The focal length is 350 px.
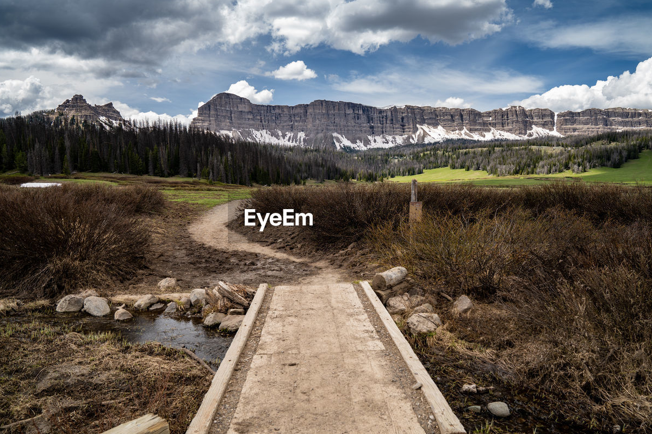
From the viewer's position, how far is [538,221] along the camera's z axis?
848 centimetres

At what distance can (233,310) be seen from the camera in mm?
6978

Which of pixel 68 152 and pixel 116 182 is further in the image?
pixel 68 152

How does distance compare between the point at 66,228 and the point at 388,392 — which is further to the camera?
the point at 66,228

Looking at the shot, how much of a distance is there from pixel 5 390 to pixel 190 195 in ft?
100

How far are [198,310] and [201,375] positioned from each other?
295 cm

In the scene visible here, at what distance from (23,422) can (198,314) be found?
12.3 feet

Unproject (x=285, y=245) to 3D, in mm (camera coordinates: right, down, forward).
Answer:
(-1674, 1196, 14375)

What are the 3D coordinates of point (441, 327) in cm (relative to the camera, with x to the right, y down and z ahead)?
(197, 188, 587)

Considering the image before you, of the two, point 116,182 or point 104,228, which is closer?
point 104,228

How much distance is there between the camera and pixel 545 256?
670cm

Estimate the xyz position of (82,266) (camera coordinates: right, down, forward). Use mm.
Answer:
(-5810, 1198, 8397)

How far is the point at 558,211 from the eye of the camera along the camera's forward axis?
1128cm

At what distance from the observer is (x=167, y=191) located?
1415 inches

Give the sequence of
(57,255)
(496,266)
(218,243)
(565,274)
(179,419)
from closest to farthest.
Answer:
1. (179,419)
2. (565,274)
3. (496,266)
4. (57,255)
5. (218,243)

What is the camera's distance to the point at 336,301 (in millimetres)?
6857

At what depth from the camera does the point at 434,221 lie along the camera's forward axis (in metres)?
9.02

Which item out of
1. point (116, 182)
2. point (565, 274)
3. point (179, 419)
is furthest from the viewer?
point (116, 182)

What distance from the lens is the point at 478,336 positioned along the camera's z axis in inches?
219

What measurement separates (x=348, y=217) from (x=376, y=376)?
8.75 m

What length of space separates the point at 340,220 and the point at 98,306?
25.6ft

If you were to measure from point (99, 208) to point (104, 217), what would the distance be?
28.2 inches

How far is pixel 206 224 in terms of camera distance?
65.6 feet
